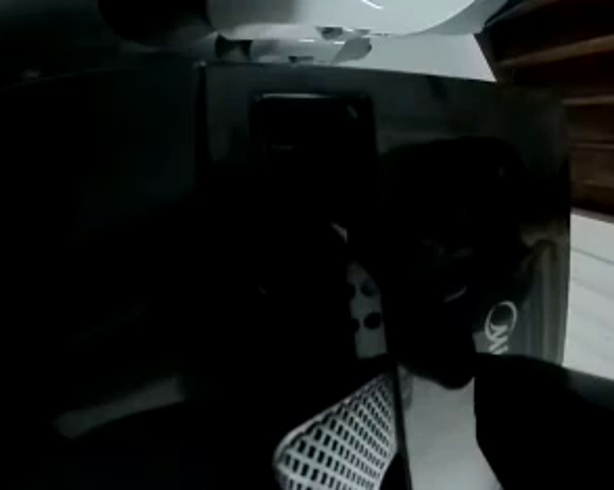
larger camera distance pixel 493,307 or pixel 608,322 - Pixel 608,322.
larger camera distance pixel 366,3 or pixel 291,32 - Pixel 291,32.
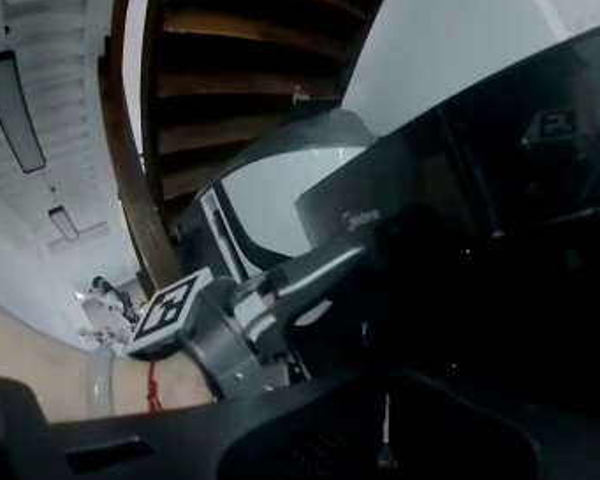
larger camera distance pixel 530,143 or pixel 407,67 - Pixel 407,67.
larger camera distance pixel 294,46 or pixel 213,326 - Pixel 294,46.
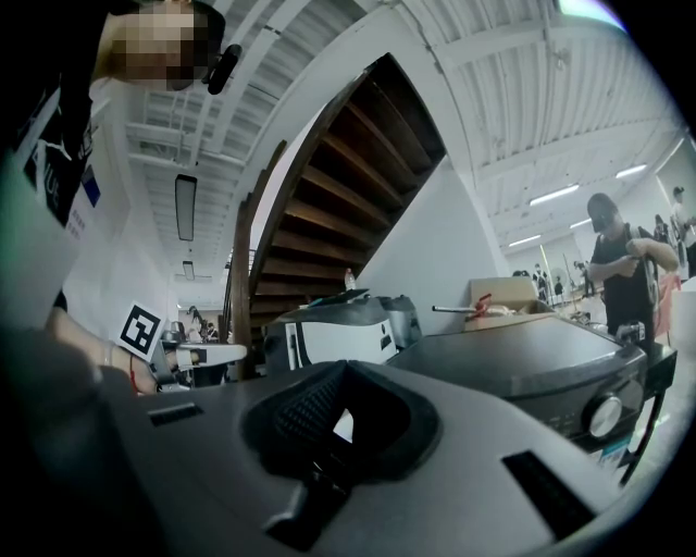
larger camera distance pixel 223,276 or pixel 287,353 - Pixel 223,276.
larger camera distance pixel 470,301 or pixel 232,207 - Pixel 232,207.
